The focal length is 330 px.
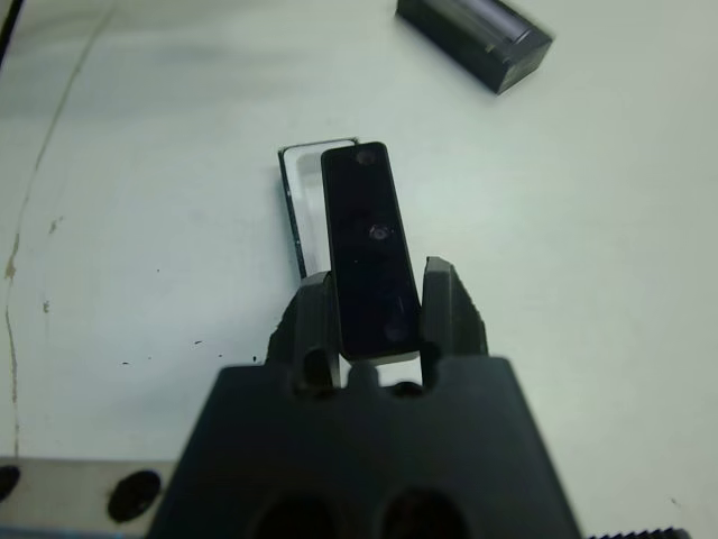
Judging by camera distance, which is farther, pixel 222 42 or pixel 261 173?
pixel 222 42

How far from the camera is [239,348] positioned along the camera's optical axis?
0.176 m

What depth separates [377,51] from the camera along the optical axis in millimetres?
254

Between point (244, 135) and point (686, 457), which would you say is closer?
point (686, 457)

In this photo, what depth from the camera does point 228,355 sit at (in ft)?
0.573

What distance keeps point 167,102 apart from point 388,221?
0.681 ft

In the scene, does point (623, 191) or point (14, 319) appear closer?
point (14, 319)

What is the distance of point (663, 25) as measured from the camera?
28.7cm

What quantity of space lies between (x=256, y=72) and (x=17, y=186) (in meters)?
0.171

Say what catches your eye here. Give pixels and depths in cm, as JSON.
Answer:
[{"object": "box", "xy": [292, 207], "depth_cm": 18.1}]

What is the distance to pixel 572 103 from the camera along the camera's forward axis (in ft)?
0.809

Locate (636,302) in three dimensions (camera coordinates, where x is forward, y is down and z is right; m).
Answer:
(0.197, 0.009, 0.158)

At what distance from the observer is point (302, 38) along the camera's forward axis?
25.4 centimetres

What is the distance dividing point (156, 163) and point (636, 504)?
1.087ft

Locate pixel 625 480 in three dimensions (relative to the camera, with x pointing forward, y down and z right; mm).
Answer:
(166, 97, 129)

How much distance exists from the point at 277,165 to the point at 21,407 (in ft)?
0.616

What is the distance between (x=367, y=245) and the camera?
4.62 inches

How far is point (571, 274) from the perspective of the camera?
0.201 meters
